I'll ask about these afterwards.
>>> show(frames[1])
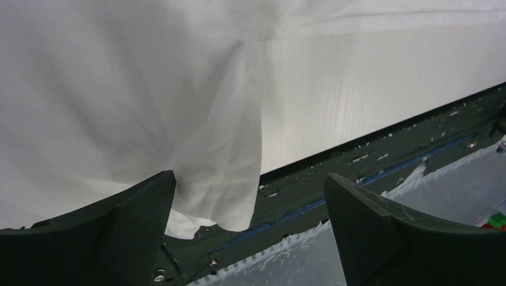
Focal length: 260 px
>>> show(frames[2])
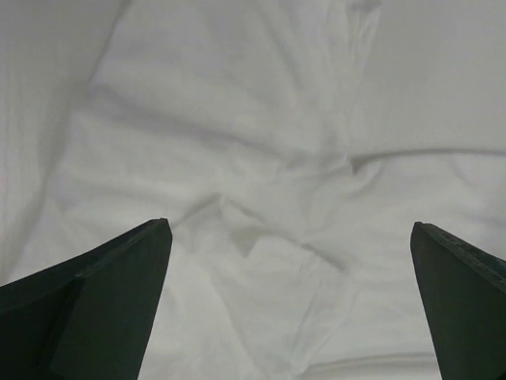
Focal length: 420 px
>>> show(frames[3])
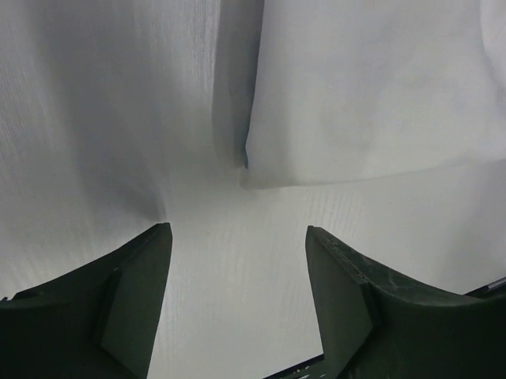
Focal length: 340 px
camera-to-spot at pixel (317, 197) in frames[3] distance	19 cm
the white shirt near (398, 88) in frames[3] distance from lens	15 cm
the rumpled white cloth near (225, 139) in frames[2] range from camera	27 cm
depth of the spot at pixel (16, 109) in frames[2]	24 cm
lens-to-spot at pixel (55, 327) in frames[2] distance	8 cm
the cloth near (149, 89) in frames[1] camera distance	13 cm
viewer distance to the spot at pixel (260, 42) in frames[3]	13 cm
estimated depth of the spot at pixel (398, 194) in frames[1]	34 cm
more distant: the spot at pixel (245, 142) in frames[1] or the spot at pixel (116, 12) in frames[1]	the spot at pixel (245, 142) in frames[1]
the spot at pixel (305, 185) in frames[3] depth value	17 cm
